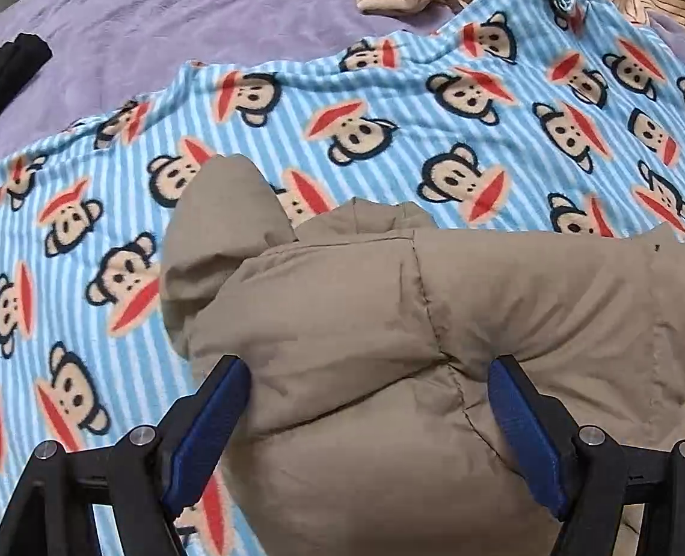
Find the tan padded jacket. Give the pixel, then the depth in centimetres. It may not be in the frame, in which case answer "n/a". column 462, row 332, 12 centimeters
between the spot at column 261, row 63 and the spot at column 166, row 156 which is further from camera The spot at column 261, row 63.
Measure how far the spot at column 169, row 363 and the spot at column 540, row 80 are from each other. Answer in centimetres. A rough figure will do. About 45 centimeters.
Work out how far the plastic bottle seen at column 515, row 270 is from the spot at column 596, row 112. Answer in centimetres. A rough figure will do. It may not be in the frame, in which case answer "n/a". n/a
